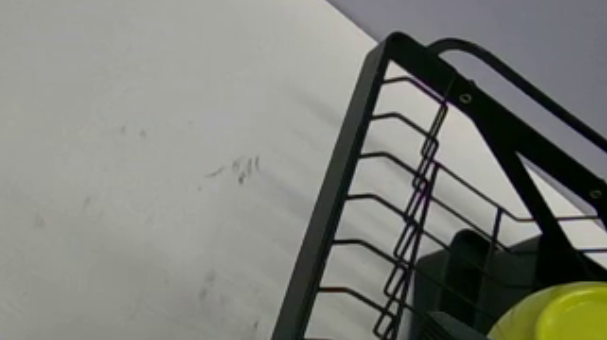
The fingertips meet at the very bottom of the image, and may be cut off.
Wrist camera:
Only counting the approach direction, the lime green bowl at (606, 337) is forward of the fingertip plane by 8.8cm.
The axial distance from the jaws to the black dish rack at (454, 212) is 27.7cm.
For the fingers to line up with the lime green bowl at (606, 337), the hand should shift 16.5cm right.
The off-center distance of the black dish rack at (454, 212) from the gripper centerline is 16.4cm right.
